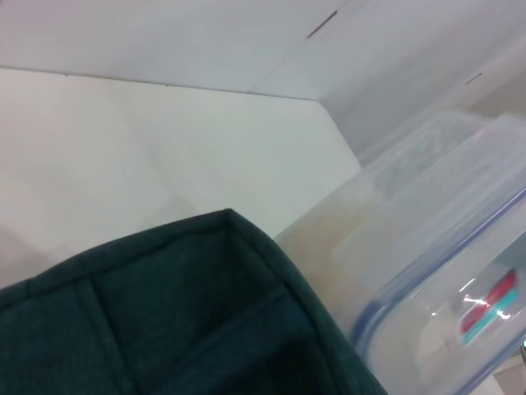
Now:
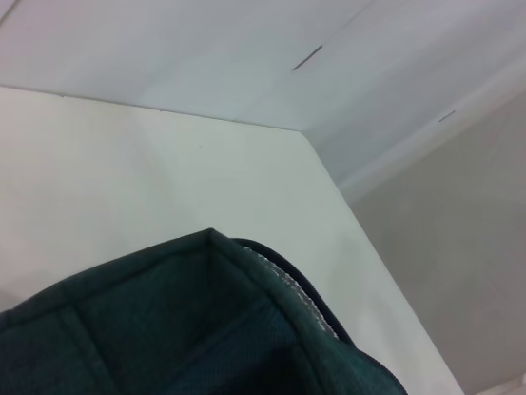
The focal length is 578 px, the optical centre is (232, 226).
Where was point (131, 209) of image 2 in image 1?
[140, 190]
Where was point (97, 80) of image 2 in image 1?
[101, 57]
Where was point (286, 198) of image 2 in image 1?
[302, 171]
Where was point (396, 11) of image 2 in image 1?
out of view
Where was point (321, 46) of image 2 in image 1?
[334, 11]
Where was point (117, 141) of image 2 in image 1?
[124, 119]
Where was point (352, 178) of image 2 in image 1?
[373, 146]
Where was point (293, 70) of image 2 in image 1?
[306, 38]
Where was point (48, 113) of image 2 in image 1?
[51, 94]
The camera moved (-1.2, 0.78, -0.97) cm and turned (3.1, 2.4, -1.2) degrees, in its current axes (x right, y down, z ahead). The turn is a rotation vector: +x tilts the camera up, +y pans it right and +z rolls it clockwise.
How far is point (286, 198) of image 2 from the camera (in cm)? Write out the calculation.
In image 1: (302, 171)
Lens distortion: small
Corrected for the turn = (302, 171) rotated by (-3.1, -2.4, 1.2) degrees = (278, 204)
Shift in x = 278 - 286 = -8 px, too small to triangulate
Depth by eye ≈ 74.6 cm
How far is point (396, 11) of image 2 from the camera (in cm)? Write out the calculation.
In image 1: out of view, so can't triangulate
Depth by eye ≈ 66.4 cm
